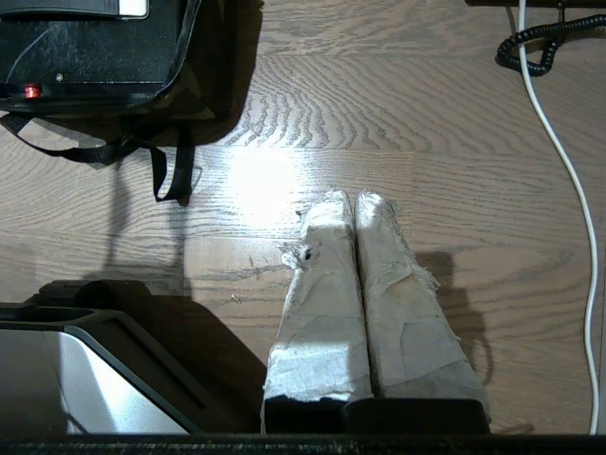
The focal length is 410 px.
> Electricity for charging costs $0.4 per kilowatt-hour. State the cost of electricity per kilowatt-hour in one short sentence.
Electricity costs $0.4 per kilowatt-hour.
> What depth would a depth sensor at the camera report for the bag at column 207, row 95?
The camera is 511mm from the bag at column 207, row 95.
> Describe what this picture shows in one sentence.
A gripper with two worn, tape-wrapped fingers points over a wood-patterned floor, with a black bag-like item with straps, a silver and black object, and some cables around it.
> Camera distance of pixel column 147, row 299?
Estimated at 605mm.
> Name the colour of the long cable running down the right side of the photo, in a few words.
White
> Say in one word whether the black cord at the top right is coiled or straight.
Coiled
